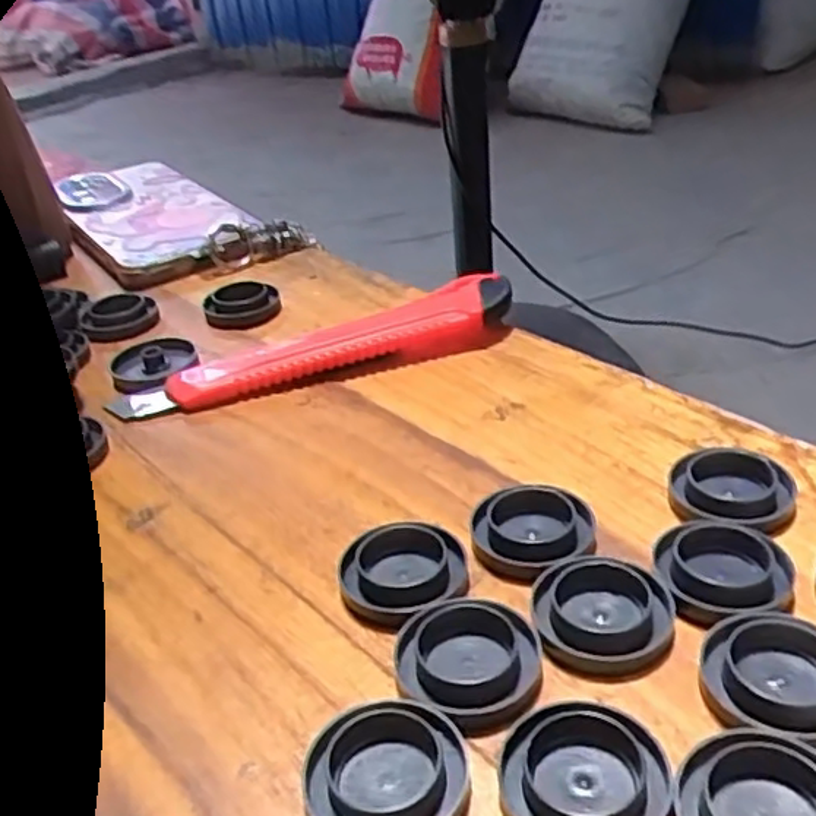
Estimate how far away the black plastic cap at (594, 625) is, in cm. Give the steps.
Opposite edges: (531, 617), (675, 617)
Physical size ≈ 3.4 cm
Apparent size = 675 − 531 = 144 px
Focal length ≈ 860 px
Distance from the camera = focal length × physical size ÷ apparent size = 860 × 3.4 ÷ 144 = 20.3 cm
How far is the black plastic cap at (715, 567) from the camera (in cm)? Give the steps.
Opposite edges: (654, 570), (794, 571)
Physical size ≈ 3.5 cm
Apparent size = √((794 − 654)² + (571 − 570)²) = 140 px
Distance from the camera = focal length × physical size ÷ apparent size = 860 × 3.5 ÷ 140 = 21.5 cm
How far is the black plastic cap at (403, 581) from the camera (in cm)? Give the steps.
Opposite edges: (337, 575), (469, 575)
Physical size ≈ 3.4 cm
Apparent size = 469 − 337 = 132 px
Distance from the camera = focal length × physical size ÷ apparent size = 860 × 3.4 ÷ 132 = 22.2 cm
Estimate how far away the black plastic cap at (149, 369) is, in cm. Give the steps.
Opposite edges: (110, 374), (197, 353)
Physical size ≈ 3.5 cm
Apparent size = √((197 − 110)² + (374 − 353)²) = 89 px
Distance from the camera = focal length × physical size ÷ apparent size = 860 × 3.5 ÷ 89 = 33.8 cm
